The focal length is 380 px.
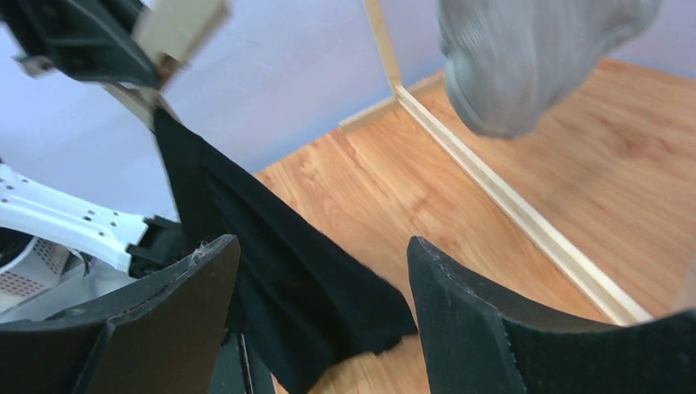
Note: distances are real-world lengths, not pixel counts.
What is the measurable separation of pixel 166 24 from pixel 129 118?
61.0 cm

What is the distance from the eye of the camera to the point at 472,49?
202mm

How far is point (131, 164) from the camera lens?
734 millimetres

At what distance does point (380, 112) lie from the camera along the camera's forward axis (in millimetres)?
772

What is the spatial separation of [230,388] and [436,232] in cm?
32.8

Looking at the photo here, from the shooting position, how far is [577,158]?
52.0 cm

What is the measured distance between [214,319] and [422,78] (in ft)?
2.705

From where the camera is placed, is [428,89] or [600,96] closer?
[600,96]

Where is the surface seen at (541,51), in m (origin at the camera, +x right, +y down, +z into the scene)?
(0.112, -0.084, 0.219)

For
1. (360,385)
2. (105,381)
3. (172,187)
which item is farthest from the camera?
(360,385)

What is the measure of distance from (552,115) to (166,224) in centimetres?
59.9

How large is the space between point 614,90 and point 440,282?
64.3 centimetres

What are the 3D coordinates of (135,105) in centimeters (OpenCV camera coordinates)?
(-14.2, -6.1, 24.6)

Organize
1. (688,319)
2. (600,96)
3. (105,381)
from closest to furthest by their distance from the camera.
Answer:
(688,319), (105,381), (600,96)

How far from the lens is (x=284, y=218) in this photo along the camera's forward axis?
274mm

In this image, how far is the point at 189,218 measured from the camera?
276mm

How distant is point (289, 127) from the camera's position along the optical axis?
812 mm

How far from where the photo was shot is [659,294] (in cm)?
36.7

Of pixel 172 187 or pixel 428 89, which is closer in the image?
pixel 172 187

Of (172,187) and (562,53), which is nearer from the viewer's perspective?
(562,53)

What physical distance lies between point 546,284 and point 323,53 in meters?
0.578

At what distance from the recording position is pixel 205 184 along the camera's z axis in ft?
0.869

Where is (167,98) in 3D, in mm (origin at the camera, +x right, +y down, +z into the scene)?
(-339, -185, 695)
